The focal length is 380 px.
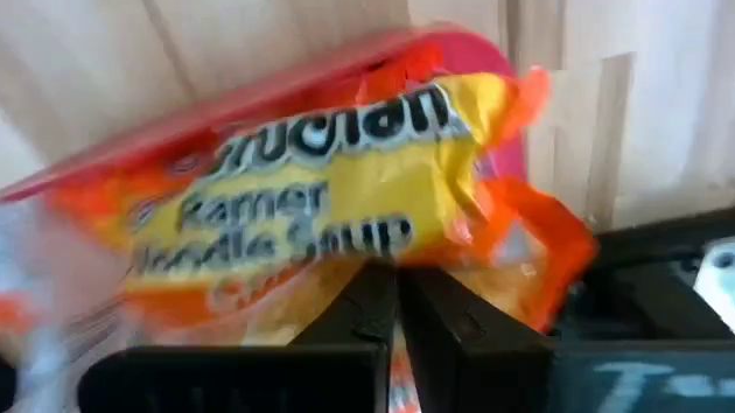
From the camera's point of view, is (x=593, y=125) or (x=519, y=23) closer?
(x=519, y=23)

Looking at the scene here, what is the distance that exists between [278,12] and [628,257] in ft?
0.66

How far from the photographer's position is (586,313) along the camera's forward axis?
0.20m

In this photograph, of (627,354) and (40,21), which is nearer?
(627,354)

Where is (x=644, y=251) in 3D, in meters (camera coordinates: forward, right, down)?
(0.194, 0.142, 0.023)

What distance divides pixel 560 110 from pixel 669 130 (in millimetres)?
53

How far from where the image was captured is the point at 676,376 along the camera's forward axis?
3.6 centimetres

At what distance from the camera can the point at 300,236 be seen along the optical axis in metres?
0.10

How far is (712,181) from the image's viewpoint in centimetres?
18.7

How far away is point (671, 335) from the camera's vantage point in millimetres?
160

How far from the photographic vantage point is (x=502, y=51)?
0.15m

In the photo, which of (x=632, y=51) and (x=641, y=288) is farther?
(x=641, y=288)

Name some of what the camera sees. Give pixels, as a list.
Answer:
- orange-yellow packet (335,194)

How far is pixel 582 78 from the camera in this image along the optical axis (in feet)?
0.53

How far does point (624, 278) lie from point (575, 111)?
0.292 feet

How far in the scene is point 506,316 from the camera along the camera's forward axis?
67 millimetres

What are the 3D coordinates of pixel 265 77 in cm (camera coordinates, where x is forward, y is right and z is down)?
(15.9, -4.3, -5.4)

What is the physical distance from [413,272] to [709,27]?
0.16 m
